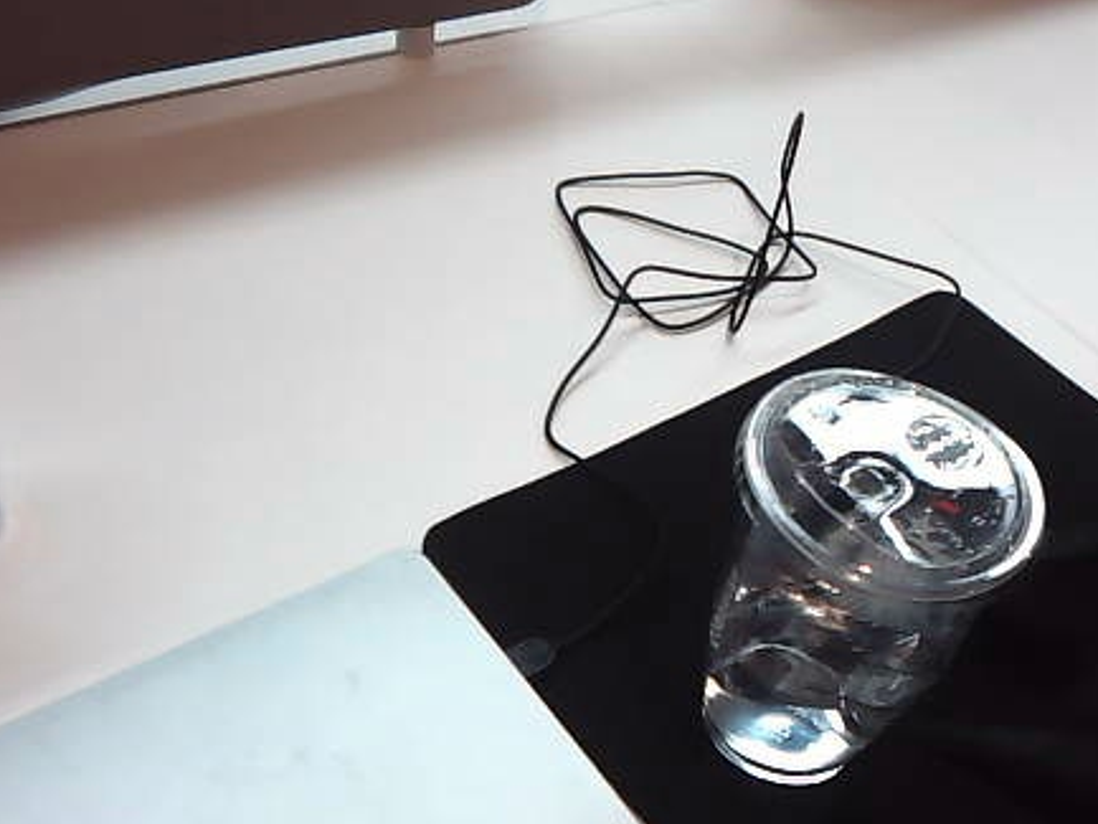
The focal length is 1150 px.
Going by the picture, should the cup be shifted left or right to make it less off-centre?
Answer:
Left
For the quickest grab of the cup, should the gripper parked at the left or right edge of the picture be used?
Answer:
Right
